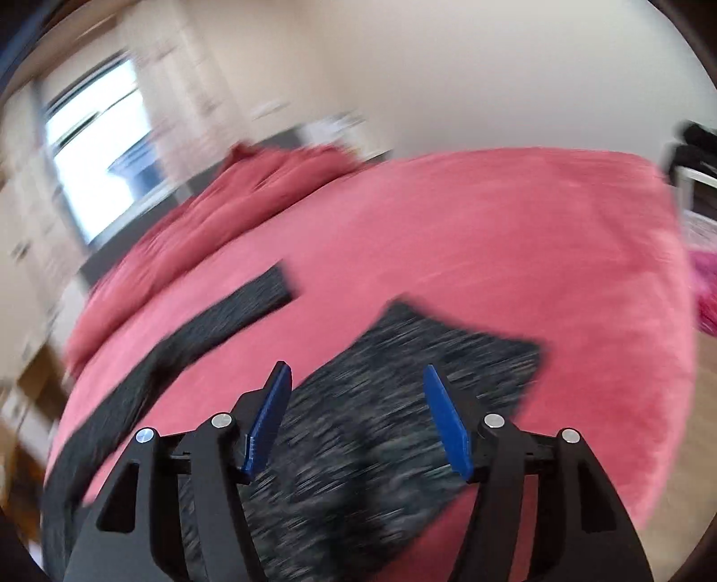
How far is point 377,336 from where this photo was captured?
10.13 inches

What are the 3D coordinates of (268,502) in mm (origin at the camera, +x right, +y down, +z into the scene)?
(-68, 148, 158)

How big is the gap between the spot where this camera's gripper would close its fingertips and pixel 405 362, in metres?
0.100

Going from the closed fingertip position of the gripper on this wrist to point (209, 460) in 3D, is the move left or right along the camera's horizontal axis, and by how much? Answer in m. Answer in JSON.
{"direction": "left", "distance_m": 0.040}

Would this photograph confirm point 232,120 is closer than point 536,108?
No

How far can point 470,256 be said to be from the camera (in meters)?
0.312

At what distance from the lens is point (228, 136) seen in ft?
4.841

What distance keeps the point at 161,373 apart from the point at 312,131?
1.994 m

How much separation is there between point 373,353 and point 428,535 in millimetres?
158

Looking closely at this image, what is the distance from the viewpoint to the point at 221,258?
80.7cm

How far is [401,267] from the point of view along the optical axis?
13.78 inches

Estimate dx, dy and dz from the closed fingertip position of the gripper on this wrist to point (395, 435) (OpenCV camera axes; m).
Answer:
(0.023, 0.056, 0.046)

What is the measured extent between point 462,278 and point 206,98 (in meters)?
2.013

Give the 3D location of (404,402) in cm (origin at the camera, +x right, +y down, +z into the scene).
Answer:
(3.2, 7.4, 19.3)

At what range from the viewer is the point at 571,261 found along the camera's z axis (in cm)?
23.4

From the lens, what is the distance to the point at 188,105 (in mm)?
1217

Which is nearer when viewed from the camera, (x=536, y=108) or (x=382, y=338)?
(x=382, y=338)

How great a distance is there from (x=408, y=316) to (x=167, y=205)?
1788mm

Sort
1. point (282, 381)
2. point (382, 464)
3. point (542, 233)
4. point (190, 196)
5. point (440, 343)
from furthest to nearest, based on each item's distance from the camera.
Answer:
point (190, 196) → point (542, 233) → point (440, 343) → point (382, 464) → point (282, 381)

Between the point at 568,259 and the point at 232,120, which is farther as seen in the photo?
the point at 232,120

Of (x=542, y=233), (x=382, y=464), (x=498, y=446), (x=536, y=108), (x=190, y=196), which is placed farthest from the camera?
(x=190, y=196)

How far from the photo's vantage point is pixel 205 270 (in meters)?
0.789

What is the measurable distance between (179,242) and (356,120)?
171.1cm

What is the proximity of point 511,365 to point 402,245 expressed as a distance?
25.6 centimetres

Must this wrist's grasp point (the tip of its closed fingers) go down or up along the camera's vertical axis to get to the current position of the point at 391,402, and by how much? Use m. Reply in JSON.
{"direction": "down", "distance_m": 0.039}

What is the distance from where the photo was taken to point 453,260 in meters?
0.319

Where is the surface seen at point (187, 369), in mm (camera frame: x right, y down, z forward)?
(-256, 101, 346)
